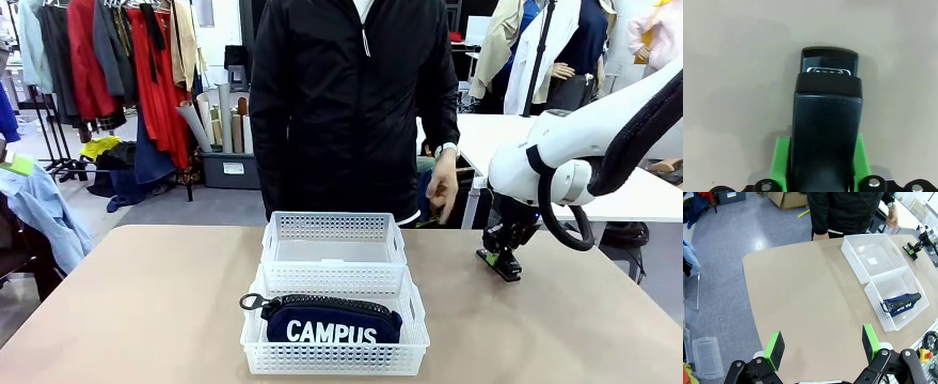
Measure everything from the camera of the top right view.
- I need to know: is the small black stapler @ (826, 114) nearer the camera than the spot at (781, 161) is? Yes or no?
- yes
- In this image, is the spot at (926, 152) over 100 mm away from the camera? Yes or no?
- yes
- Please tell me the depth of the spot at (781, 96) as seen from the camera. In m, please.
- Around 0.168 m.
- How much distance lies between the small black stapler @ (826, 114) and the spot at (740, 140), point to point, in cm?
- Best guess: 8.6 cm.
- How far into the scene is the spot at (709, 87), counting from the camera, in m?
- Roughly 0.169 m.
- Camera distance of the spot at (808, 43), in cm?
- 15.9 cm.
